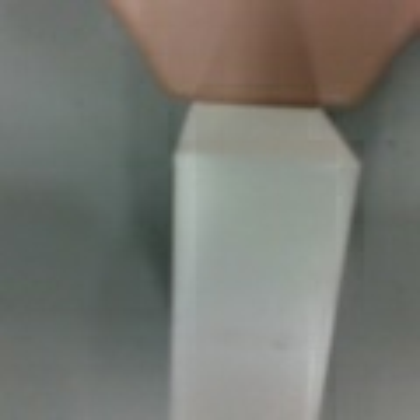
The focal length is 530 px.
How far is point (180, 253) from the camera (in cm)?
6.0
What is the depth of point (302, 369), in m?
0.065
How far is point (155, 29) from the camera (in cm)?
7.3
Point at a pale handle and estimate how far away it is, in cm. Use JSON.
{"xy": [264, 264], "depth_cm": 5.9}
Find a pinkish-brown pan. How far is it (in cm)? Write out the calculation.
Pixel: (264, 47)
Endpoints: (145, 52), (393, 52)
Apparent size = 393 − 145 = 248 px
True size ≈ 3.4 cm
Distance = focal length × true size / apparent size = 530 × 3.4 / 248 = 7.3 cm
